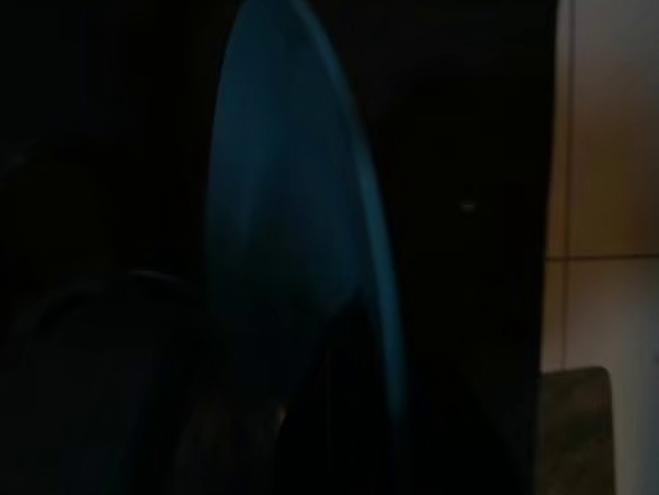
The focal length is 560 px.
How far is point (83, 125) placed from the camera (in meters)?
0.53

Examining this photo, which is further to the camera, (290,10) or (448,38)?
(448,38)

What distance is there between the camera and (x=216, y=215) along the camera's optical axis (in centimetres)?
20.8

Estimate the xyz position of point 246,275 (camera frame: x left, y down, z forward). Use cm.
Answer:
(2.8, 0.9, 19.1)

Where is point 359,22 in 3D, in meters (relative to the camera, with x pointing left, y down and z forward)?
(-0.029, -0.212, 0.524)

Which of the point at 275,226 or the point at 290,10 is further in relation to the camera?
the point at 275,226

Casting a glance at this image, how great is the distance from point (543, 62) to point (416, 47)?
128 mm

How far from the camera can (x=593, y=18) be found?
1.820ft

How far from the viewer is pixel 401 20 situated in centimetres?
52.6

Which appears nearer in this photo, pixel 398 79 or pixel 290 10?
pixel 290 10

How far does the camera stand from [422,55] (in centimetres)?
53.1

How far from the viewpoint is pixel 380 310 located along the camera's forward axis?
8.0 cm

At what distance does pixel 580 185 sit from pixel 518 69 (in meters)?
0.14

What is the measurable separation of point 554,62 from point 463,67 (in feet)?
0.31

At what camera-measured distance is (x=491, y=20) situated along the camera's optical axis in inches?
20.99

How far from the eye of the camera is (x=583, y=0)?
21.63 inches

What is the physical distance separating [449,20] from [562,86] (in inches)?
5.26

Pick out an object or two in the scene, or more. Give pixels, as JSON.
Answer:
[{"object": "blue plate", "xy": [299, 263]}]
